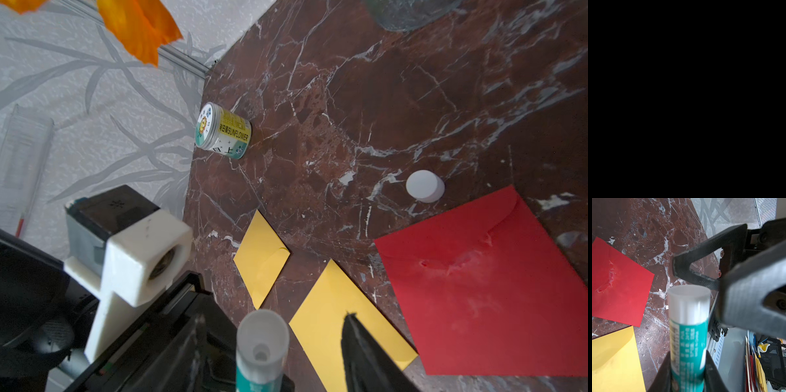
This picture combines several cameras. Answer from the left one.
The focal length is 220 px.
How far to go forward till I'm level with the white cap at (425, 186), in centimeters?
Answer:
It's 11.0 centimeters.
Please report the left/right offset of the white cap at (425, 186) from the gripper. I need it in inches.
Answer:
I'd say 5.1 inches to the right.
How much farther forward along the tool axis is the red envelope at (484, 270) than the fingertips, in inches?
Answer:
The red envelope at (484, 270): 2.5 inches.
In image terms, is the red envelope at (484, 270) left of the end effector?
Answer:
No.
